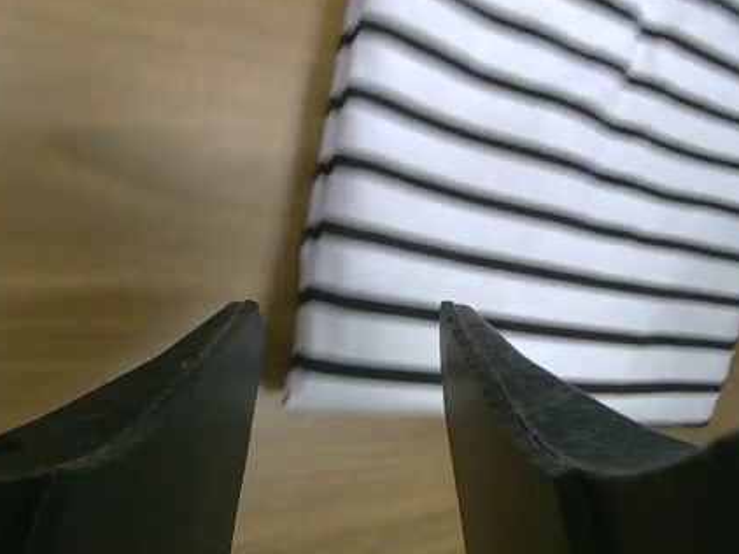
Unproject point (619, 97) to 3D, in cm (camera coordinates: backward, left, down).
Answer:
(-24.2, -9.0, -6.5)

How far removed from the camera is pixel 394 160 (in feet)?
0.639

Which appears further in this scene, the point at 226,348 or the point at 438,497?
the point at 438,497

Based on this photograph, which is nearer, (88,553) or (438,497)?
(88,553)

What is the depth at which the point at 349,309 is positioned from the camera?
19.1 centimetres

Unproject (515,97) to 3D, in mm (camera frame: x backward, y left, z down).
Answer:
(-216, -47, -57)

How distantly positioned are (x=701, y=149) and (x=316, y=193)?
16.4 centimetres

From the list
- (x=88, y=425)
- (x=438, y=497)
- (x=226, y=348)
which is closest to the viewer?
(x=88, y=425)

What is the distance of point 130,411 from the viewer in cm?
8.8

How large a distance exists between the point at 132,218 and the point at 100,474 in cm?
11.7

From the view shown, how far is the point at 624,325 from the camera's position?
0.828 feet

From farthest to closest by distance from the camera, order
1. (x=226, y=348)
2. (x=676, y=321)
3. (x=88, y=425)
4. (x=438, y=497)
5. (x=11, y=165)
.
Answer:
(x=676, y=321) > (x=438, y=497) > (x=11, y=165) > (x=226, y=348) > (x=88, y=425)

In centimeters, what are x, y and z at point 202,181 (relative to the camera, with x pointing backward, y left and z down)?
(-18.1, 4.4, -2.5)

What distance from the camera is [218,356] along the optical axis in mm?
114

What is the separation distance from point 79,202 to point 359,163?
7.3 centimetres

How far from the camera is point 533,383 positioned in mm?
96

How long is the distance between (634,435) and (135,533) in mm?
56

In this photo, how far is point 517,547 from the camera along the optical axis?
0.250 feet

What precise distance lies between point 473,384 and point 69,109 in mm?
119

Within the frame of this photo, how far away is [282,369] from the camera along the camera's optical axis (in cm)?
20.3

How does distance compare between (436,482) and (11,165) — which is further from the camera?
(436,482)

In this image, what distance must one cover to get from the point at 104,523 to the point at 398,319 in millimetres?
136

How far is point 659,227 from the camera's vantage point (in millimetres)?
258
